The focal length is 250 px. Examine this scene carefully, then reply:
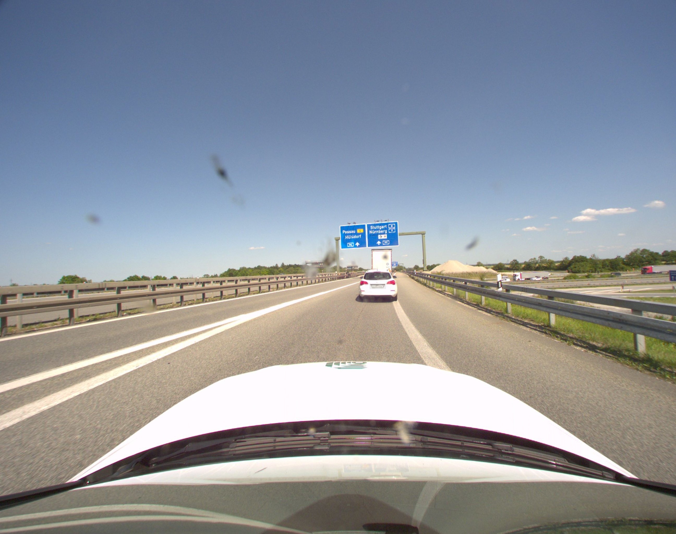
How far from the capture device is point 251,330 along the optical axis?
6244 mm

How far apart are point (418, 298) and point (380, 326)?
21.3ft

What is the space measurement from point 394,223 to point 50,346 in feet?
134

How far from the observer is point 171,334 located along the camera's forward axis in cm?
590

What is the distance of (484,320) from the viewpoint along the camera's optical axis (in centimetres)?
732

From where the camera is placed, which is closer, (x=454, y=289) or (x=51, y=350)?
(x=51, y=350)

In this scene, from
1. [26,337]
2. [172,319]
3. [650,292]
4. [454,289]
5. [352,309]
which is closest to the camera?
[26,337]

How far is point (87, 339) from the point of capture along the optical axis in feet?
18.3

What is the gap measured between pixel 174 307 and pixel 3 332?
496 cm

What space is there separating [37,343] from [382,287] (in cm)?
974

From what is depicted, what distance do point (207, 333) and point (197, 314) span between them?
11.3 ft

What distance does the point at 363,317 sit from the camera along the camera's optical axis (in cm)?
784

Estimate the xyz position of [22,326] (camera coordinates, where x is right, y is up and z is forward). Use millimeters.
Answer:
(-9834, -1844, 7764)

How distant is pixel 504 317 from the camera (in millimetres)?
7810

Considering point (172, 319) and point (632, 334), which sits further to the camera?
point (172, 319)

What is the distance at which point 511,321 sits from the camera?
7273 millimetres

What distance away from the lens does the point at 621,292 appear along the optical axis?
70.5m

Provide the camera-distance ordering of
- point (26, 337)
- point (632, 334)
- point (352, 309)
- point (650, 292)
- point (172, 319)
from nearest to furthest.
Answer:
point (632, 334) → point (26, 337) → point (172, 319) → point (352, 309) → point (650, 292)

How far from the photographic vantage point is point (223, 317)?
8.14 meters

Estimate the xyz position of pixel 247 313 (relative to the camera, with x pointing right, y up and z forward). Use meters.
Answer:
(-3.20, -1.61, 8.53)

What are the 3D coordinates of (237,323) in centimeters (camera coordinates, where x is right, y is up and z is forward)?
(-291, -159, 700)

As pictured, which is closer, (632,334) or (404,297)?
(632,334)

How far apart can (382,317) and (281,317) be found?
3164mm
